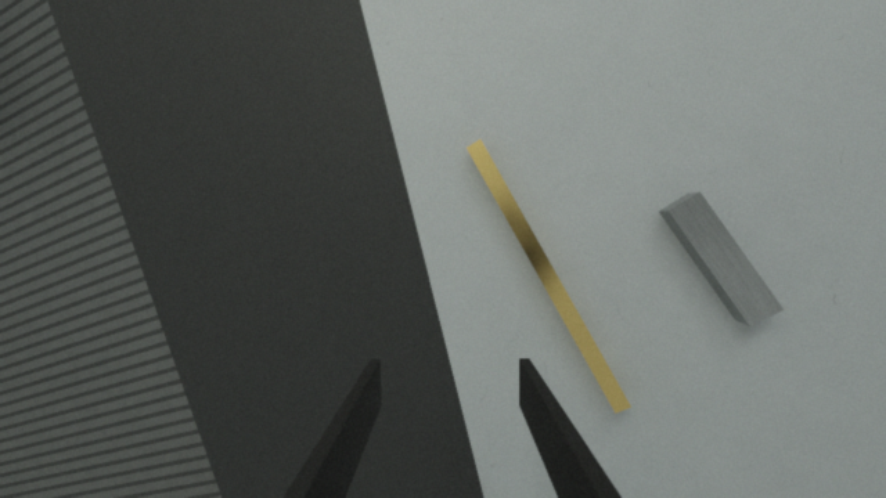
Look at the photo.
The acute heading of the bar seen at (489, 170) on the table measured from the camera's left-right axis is 60°.
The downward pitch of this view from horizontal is 78°.
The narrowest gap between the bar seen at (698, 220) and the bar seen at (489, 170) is 6.7cm.
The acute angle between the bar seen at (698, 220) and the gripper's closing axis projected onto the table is 56°.
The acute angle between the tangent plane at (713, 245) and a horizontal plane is 0°.
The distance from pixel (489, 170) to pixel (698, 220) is 11.6cm.
